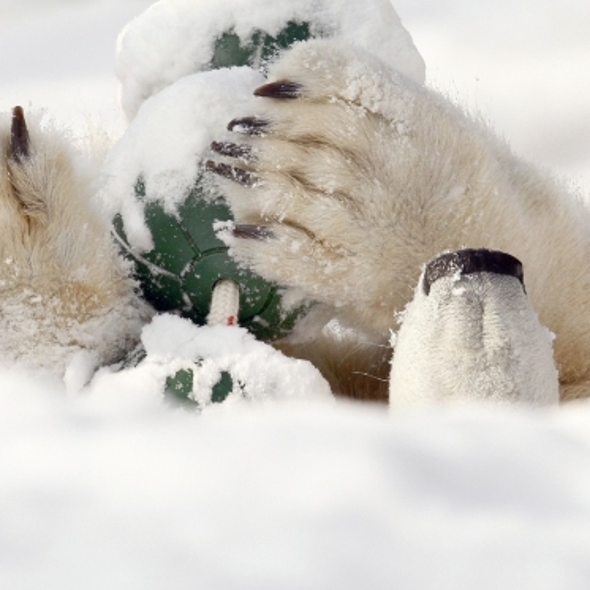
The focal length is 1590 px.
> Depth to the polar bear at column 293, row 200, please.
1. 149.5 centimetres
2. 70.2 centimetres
1
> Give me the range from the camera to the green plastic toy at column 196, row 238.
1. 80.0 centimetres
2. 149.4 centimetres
2
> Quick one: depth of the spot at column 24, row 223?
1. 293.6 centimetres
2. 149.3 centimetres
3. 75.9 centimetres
2
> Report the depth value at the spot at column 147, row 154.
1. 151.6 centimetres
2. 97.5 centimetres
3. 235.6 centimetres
1
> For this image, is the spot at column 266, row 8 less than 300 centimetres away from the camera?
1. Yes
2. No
1
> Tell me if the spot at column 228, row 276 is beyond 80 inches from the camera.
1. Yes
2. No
2
